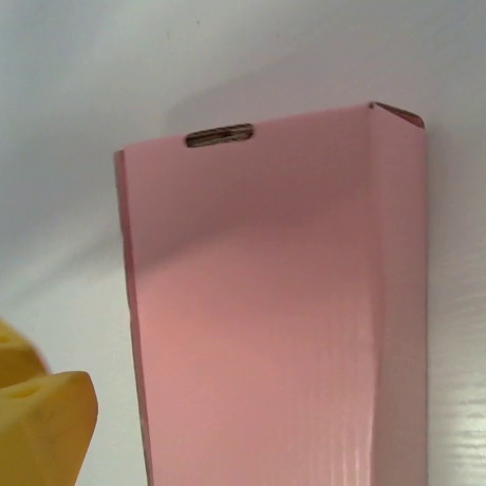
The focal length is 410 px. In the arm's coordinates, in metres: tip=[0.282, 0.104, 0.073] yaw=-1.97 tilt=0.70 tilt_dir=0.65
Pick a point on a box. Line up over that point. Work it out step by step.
Box: pixel (277, 317)
Going straight down, the gripper lands at: (347, 357)
Gap right in the picture ≈ -0.022 m
Gap up in the picture ≈ 0.008 m
Picture right, in the arm's axes = (cos(yaw), sin(yaw)) = (cos(-1.97), sin(-1.97)) = (-0.389, -0.921)
Picture up, in the arm's axes = (-sin(yaw), cos(yaw)) = (0.921, -0.389)
Move = gap right × picture right + gap up × picture up = -0.022 × (-0.389, -0.921) + 0.008 × (0.921, -0.389) = (0.016, 0.017) m
New position = tip + move = (0.282, 0.104) + (0.016, 0.017) = (0.298, 0.121) m
Length of the move = √(0.016² + 0.017²) = 0.023 m
Already lined up (within 0.02 m)? 0.023 ≥ 0.02, so no
